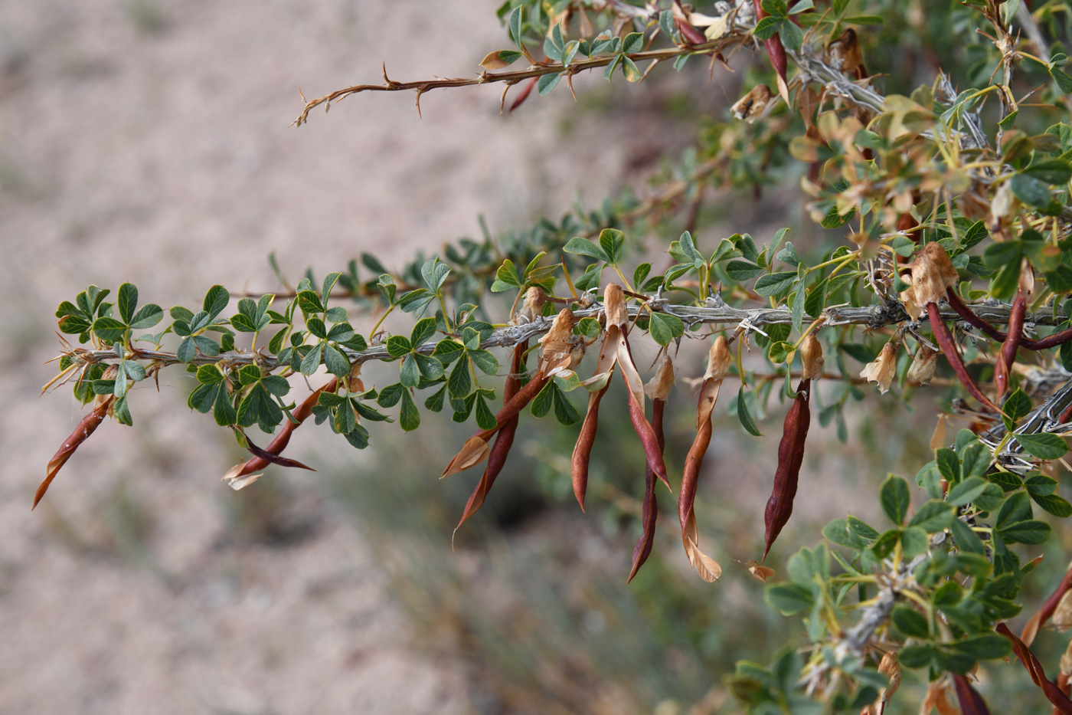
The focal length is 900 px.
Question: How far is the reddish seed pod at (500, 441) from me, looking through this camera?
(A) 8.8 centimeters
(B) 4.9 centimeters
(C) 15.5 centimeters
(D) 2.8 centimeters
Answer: (C)

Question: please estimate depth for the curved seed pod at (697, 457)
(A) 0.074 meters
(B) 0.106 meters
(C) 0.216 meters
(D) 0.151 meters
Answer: (D)

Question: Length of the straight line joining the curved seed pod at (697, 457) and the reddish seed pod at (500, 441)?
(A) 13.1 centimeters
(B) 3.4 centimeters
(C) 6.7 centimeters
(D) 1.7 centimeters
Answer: (B)

